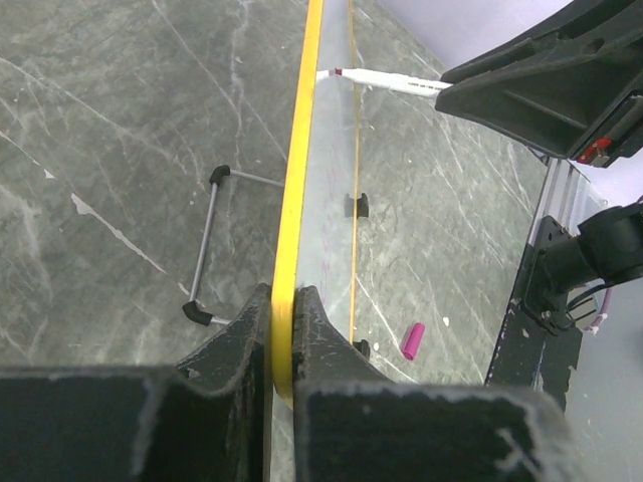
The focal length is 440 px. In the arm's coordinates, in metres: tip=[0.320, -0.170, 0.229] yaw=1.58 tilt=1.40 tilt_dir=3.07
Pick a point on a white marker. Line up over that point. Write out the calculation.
White marker: at (398, 82)
Spot straight below the gripper: (289, 294)
Error right in the picture ~ 0.067 m
Error up in the picture ~ 0.148 m
Picture right, in the arm's axes = (cos(yaw), sin(yaw)) = (cos(1.58), sin(1.58)) = (-0.009, 1.000)
Picture up, in the arm's axes = (-sin(yaw), cos(yaw)) = (-1.000, -0.009)
Move = error right * picture right + error up * picture up = 0.067 * (-0.009, 1.000) + 0.148 * (-1.000, -0.009) = (-0.149, 0.066) m
New position = tip + move = (0.320, -0.170) + (-0.149, 0.066) = (0.171, -0.104) m
Length of the move = sqrt((-0.149)**2 + 0.066**2) = 0.163 m
Lined up already (within 0.02 m)? 0.163 >= 0.02, so no
